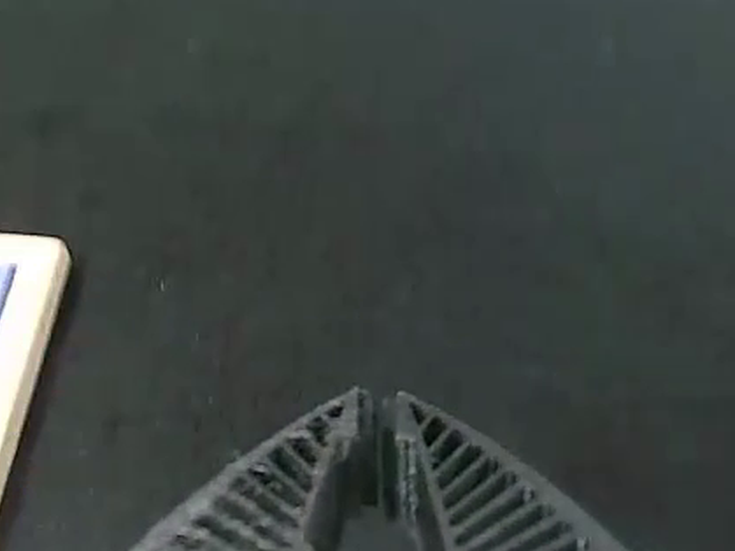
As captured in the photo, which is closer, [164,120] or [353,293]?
[353,293]

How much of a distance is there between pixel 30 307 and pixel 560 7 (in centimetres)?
21.8

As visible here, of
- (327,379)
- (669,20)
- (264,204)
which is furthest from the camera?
(669,20)

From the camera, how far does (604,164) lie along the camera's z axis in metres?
0.272

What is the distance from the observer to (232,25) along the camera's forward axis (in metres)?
0.299

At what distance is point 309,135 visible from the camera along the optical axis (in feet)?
0.901

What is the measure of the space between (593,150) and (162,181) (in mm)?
146

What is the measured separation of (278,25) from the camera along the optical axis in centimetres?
29.9

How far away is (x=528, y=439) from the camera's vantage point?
222 mm

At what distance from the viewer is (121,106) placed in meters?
0.278

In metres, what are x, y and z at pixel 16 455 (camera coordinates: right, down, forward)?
(-0.091, 0.047, 0.218)

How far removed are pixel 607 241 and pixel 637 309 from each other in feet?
0.085

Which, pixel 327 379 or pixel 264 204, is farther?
pixel 264 204

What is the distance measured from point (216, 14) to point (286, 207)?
0.296ft

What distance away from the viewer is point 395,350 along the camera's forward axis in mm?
235

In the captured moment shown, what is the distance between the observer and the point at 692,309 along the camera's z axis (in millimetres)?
243

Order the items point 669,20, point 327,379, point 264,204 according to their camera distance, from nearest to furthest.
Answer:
point 327,379 → point 264,204 → point 669,20

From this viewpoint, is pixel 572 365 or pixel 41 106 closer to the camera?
pixel 572 365

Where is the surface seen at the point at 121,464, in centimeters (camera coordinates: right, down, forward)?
(-6.4, 5.0, 21.7)

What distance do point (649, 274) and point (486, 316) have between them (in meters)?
0.056

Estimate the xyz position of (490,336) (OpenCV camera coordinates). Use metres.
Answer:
(0.037, 0.018, 0.238)

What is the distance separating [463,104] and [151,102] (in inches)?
4.24

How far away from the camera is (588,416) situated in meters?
0.225
